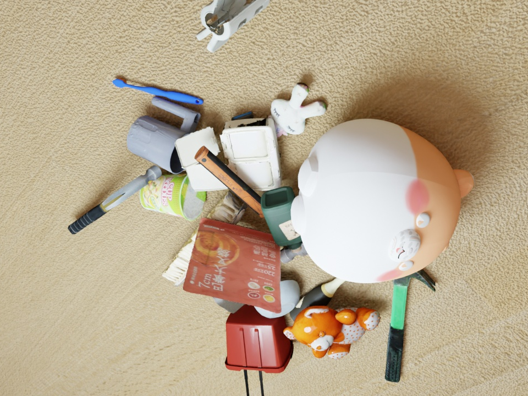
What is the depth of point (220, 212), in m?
1.03
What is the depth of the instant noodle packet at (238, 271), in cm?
88.6
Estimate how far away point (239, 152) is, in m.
0.91
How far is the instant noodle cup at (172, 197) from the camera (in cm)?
102.3
